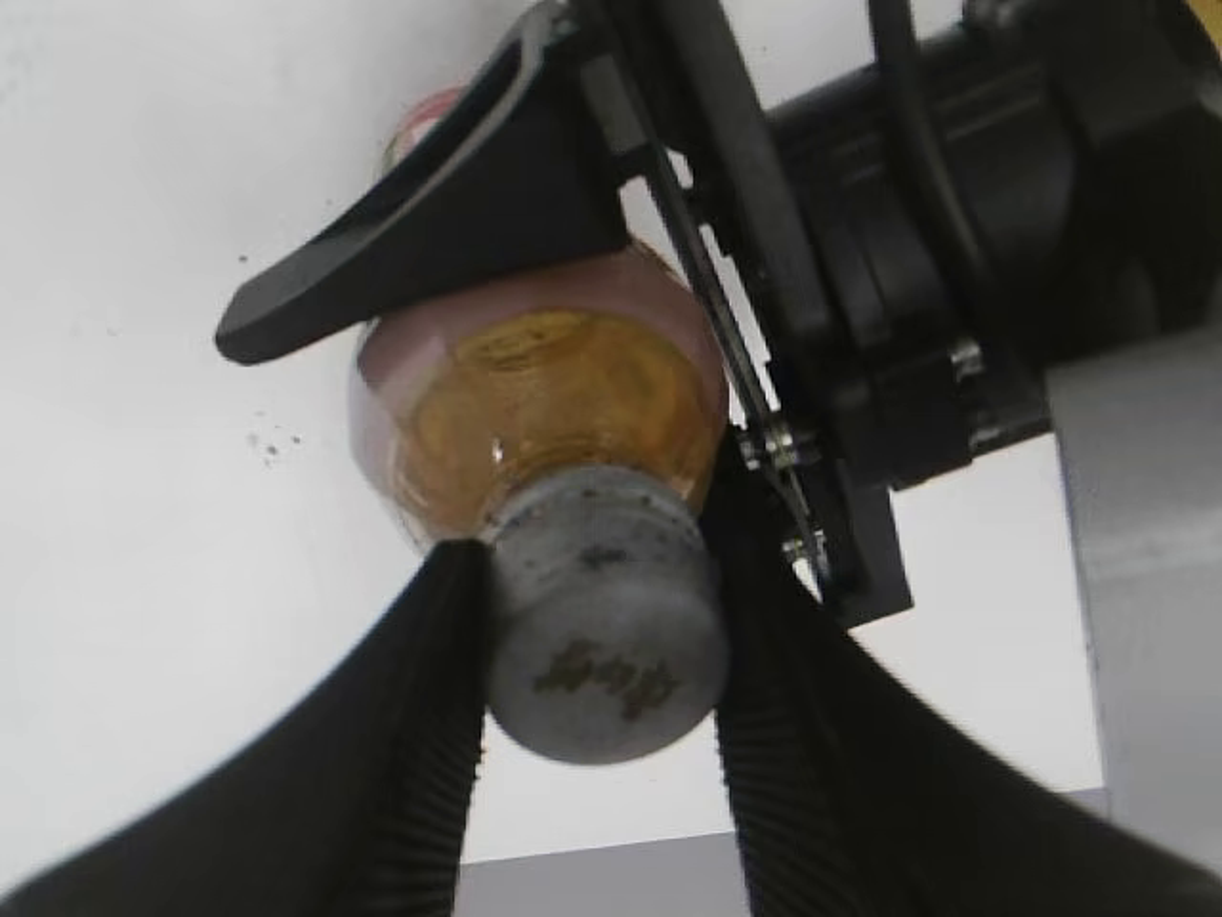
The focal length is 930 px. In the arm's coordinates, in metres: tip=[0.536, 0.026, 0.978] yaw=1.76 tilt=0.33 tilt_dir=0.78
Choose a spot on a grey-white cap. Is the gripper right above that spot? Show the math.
Grey-white cap: pixel (608, 640)
Spot straight below the gripper: (606, 619)
Gap right in the image ~ -0.002 m
Gap up in the image ~ 0.014 m, ignoring height (the point only appears below the landing spot because of the viewpoint)
Image right, in the arm's axes = (cos(yaw), sin(yaw)) = (cos(1.76), sin(1.76)) = (-0.188, 0.982)
Image up, in the arm's axes = (-sin(yaw), cos(yaw)) = (-0.982, -0.188)
Move = gap right * image right + gap up * image up = -0.002 * (-0.188, 0.982) + 0.014 * (-0.982, -0.188) = (-0.013, -0.005) m
Target = tip + move = (0.536, 0.026) + (-0.013, -0.005) = (0.523, 0.021) m
Distance to move = sqrt((-0.013)**2 + (-0.005)**2) = 0.014 m
Lined up (within 0.02 m)? 0.014 < 0.02, so yes
